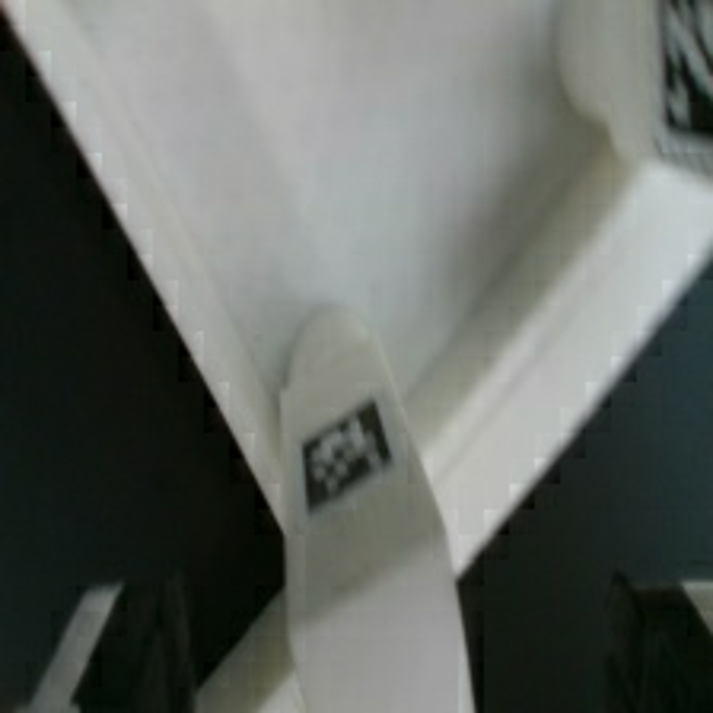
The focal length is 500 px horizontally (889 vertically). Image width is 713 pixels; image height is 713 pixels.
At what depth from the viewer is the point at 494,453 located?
6.49 inches

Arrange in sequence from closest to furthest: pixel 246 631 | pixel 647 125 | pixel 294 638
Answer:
1. pixel 294 638
2. pixel 647 125
3. pixel 246 631

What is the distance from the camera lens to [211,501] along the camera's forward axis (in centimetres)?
18.0

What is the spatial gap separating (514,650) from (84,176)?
19.2 centimetres

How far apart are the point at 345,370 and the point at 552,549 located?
115 millimetres

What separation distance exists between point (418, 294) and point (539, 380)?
0.044m

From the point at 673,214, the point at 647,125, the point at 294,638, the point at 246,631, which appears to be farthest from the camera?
the point at 246,631

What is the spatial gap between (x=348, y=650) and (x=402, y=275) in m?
0.098

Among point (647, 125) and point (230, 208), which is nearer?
point (647, 125)

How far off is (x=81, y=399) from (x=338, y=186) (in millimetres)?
93

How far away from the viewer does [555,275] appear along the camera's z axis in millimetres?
163

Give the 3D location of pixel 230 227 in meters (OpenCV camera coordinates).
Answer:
(-0.042, -0.023, 0.163)

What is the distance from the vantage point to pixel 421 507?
9.7cm

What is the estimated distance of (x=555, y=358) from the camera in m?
0.163

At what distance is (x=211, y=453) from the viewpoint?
0.579 feet

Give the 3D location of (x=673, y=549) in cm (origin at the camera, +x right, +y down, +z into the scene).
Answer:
(13.7, 4.9, 22.1)

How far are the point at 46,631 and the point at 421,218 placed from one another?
0.156m

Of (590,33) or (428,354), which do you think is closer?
(590,33)

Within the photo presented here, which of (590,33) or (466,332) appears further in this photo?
(466,332)

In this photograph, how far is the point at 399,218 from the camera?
0.566 feet

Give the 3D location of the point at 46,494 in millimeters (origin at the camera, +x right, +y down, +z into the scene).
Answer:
(-106, 27, 169)

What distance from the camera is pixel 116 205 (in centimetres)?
13.2

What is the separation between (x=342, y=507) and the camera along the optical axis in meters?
0.106
